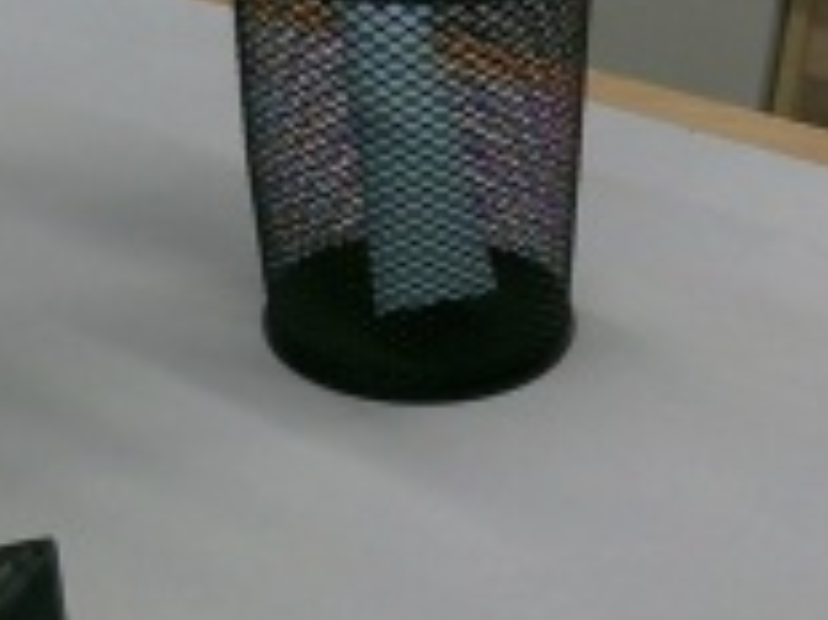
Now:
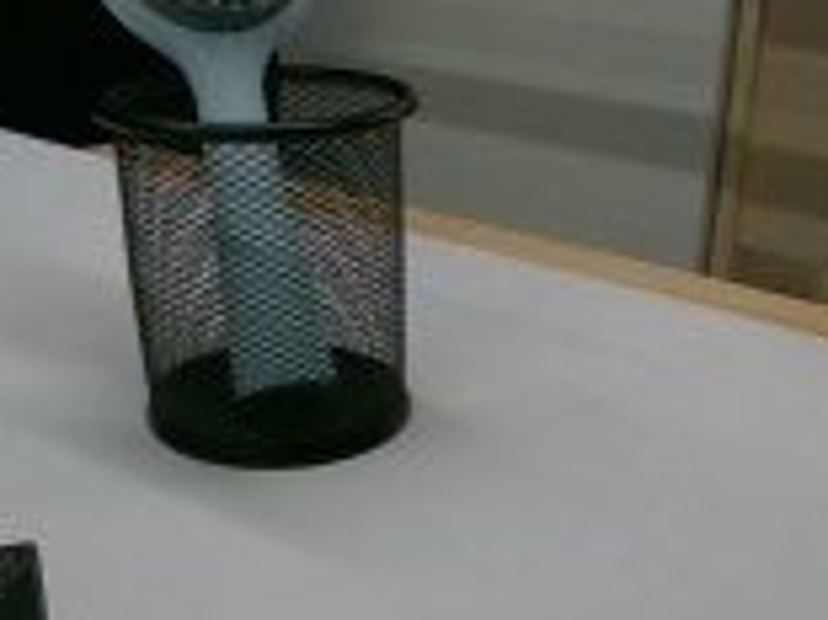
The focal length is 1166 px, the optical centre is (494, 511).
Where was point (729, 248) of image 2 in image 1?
[795, 79]
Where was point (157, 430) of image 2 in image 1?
[280, 351]
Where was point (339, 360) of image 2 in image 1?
[500, 271]
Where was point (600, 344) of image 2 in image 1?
[765, 231]
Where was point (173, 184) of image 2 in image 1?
[301, 48]
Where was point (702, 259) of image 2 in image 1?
[767, 93]
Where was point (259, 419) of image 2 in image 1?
[402, 341]
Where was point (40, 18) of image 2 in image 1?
out of view
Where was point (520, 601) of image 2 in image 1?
[748, 584]
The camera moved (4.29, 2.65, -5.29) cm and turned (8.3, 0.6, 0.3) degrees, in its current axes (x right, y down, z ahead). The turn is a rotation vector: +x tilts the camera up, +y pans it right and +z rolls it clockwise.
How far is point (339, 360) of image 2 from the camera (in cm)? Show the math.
Match in image 1: (500, 271)
Lens distortion: small
Without the rotation = (500, 271) rotated by (-8.3, -0.6, -0.3) degrees = (487, 443)
Shift in x = 487 - 339 = 148 px
Pixels from centre = 487 - 494 = -7 px
Depth = (focal length · move right - pixels from centre · move ahead) / shift = (1166 · 4.29 - (-7) · (-5.29)) / 148 = (5002.14 - 37.03) / 148 = 4965.11 / 148 = 33.5 cm
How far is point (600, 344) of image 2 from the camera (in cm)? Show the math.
Match in image 1: (765, 231)
Lens distortion: small
Without the rotation = (765, 231) rotated by (-8.3, -0.6, -0.3) degrees = (745, 404)
Shift in x = 745 - 600 = 145 px
Pixels from centre = 745 - 494 = 251 px
Depth = (focal length · move right - pixels from centre · move ahead) / shift = (1166 · 4.29 - 251 · (-5.29)) / 145 = (5002.14 - (-1327.79)) / 145 = 6329.93 / 145 = 43.7 cm
